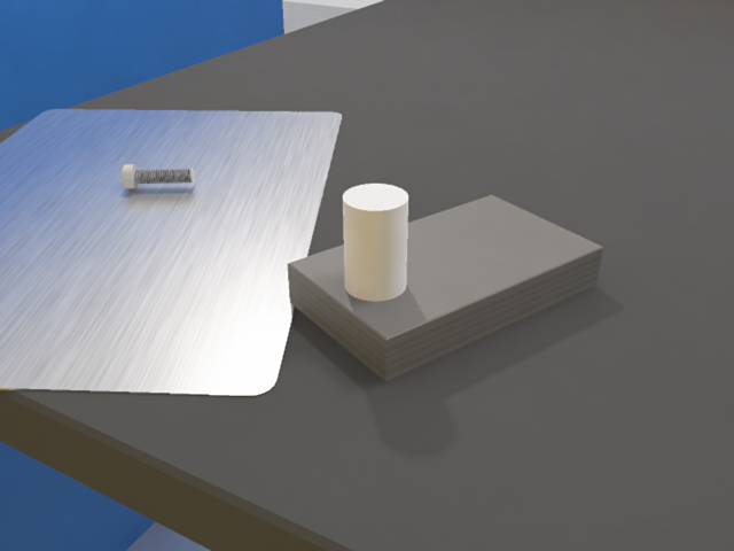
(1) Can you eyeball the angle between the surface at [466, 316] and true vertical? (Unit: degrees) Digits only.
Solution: 0
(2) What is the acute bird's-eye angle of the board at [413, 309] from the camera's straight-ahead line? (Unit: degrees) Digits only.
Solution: 54
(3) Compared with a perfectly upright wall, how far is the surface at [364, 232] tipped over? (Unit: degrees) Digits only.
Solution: 0
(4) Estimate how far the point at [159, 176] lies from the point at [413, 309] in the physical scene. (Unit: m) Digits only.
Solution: 0.190
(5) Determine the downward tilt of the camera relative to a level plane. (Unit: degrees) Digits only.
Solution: 30
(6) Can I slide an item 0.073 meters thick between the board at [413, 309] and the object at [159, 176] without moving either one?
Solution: yep
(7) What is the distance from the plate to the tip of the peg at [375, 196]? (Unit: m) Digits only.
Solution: 0.035
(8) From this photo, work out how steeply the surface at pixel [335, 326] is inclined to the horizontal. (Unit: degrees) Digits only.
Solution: 90
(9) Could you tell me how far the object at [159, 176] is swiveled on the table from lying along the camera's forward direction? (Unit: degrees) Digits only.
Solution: 89
